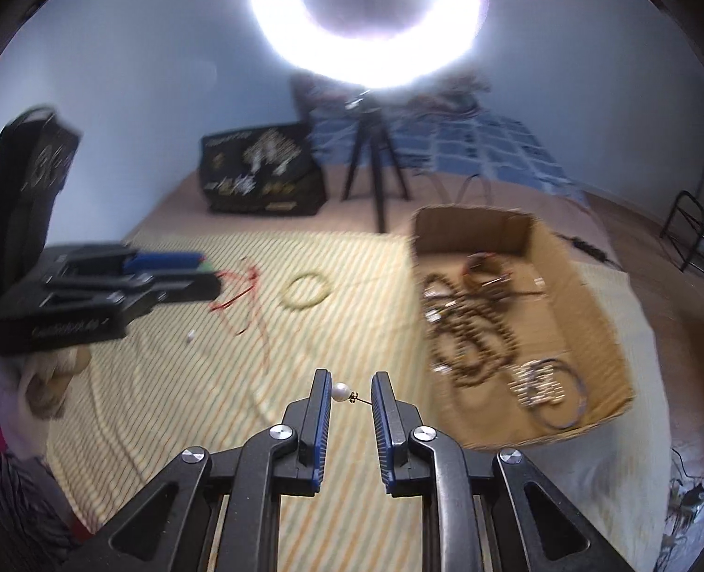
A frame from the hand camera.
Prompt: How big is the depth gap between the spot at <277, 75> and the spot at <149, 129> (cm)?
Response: approx. 38.9 centimeters

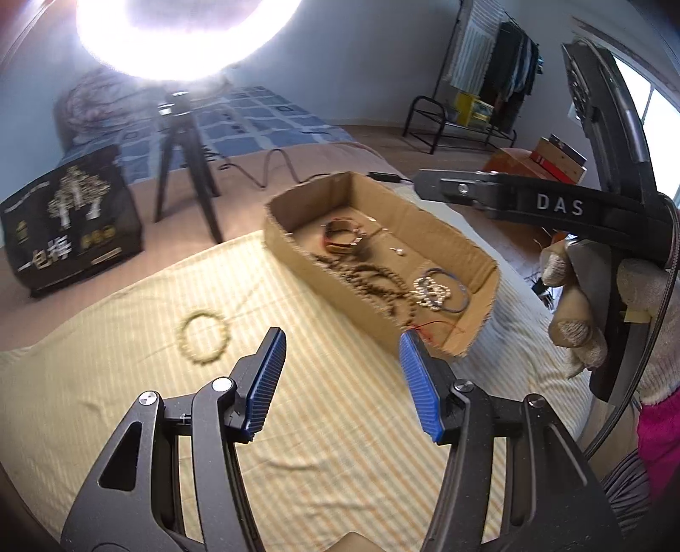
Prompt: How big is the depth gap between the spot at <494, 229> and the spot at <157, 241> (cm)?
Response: approx. 83.9 centimeters

